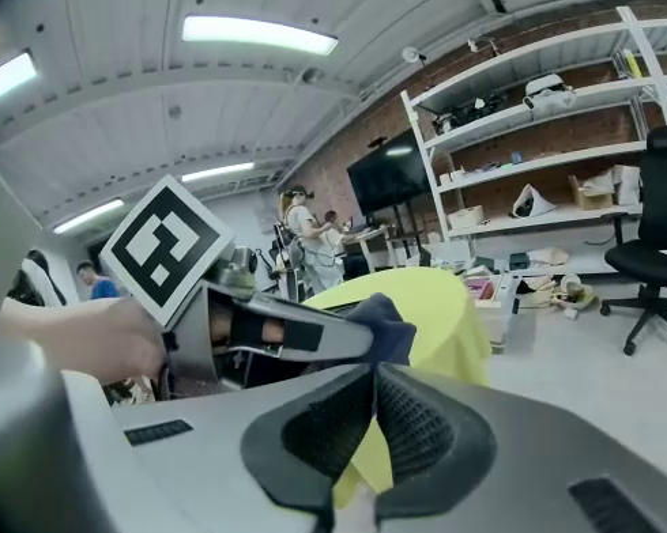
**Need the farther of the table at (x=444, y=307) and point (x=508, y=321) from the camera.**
Point (x=508, y=321)

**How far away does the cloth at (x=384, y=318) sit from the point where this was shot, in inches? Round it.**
About 7 in

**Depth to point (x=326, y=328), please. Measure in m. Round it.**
About 0.15 m

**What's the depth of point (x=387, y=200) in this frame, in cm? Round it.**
About 247 cm

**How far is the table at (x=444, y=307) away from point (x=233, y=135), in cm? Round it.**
About 398 cm

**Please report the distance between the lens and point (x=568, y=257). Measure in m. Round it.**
About 1.02 m

